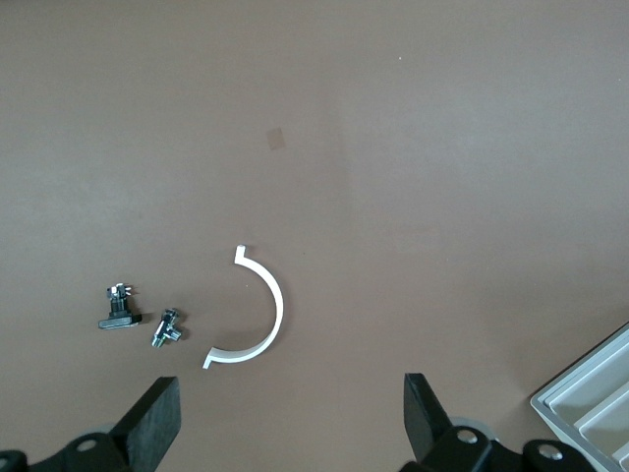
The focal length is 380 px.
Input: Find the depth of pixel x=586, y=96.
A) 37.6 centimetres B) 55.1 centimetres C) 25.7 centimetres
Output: B
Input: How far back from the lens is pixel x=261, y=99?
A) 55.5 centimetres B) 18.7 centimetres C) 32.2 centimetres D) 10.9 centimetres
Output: A
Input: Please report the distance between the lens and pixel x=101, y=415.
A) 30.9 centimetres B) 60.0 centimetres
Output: B
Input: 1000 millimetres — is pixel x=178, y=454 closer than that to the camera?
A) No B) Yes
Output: B
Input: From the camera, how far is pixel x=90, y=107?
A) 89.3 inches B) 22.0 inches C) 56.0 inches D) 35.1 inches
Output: B
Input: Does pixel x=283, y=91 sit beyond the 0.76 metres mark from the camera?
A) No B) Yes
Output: A
